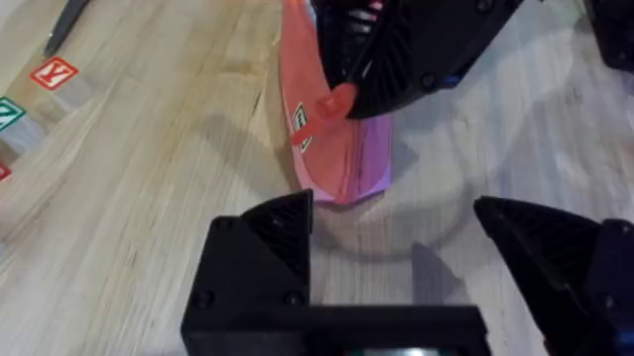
How far is pixel column 283, row 140 to the bag at column 337, row 148?
Answer:
4.0 inches
Estimate the true distance between pixel column 590, row 87 and pixel column 474, row 300.
Answer:
12.0 inches
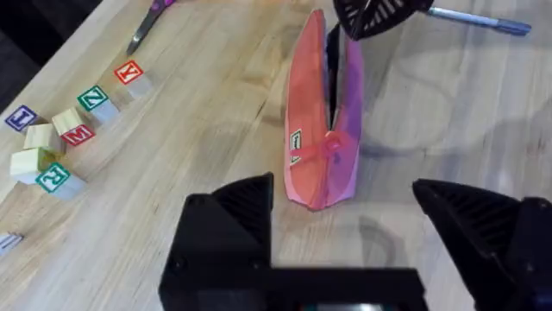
How far is the bag at column 323, row 130 to pixel column 116, row 55?
Answer:
13.4 inches
Estimate the true distance between pixel column 130, row 274 and pixel column 172, row 291.
Answer:
10.9 inches
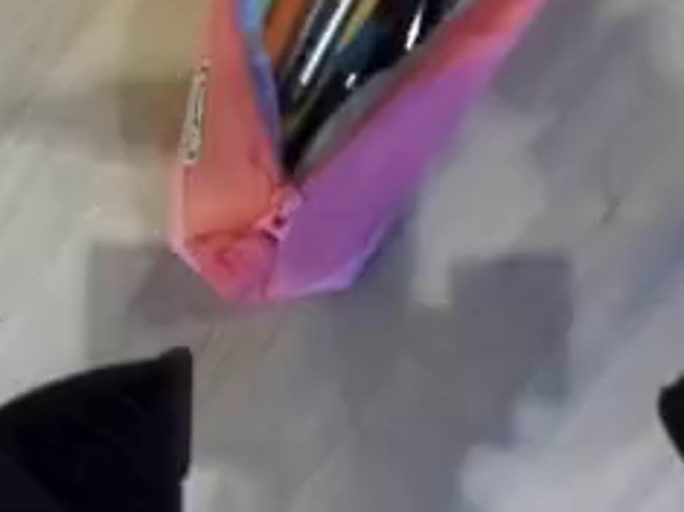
How far is pixel column 624, row 368 to the bag at column 362, row 114?
Answer:
6.7 inches
Estimate the true distance between pixel column 397, row 434 and pixel column 289, row 178.
Answer:
5.6 inches
